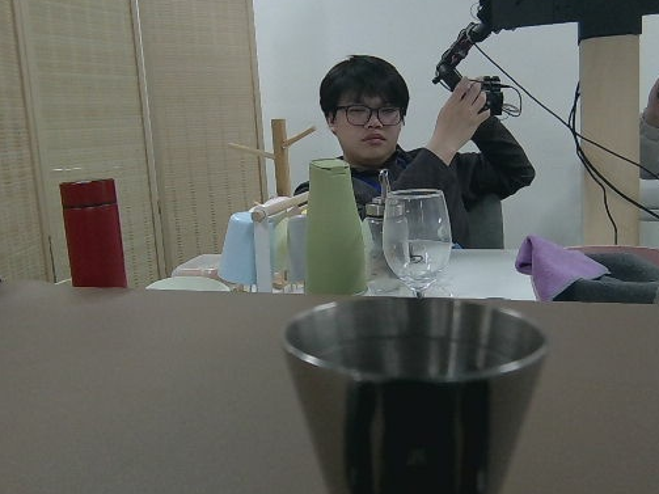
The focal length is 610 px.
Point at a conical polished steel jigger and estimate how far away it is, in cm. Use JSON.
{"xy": [413, 388], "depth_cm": 17.4}
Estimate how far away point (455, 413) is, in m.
0.18
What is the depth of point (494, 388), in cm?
18.4
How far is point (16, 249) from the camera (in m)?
1.50
